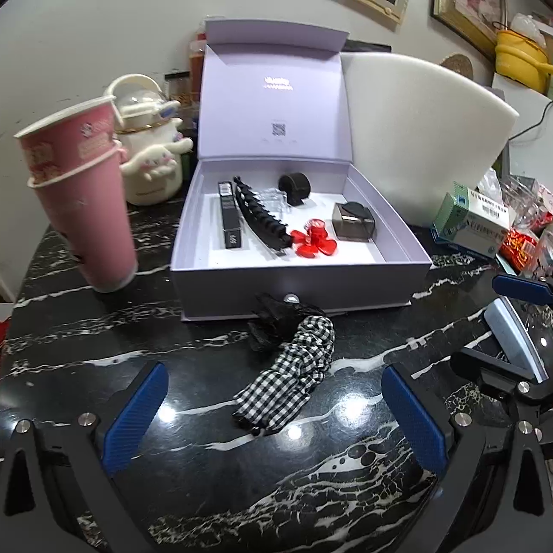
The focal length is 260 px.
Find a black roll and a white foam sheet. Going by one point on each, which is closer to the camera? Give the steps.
Black roll: pixel (295, 187), depth: about 32.3 cm
White foam sheet: pixel (423, 140), depth: about 26.8 cm
Compare the depths: 26.8 < 32.3
Closer to the camera: white foam sheet
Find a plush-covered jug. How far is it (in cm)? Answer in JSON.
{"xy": [150, 140], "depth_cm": 26.2}
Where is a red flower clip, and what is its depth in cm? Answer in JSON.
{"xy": [313, 243], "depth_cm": 28.2}
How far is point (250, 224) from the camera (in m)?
0.298
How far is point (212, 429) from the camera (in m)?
0.158
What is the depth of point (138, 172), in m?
0.272
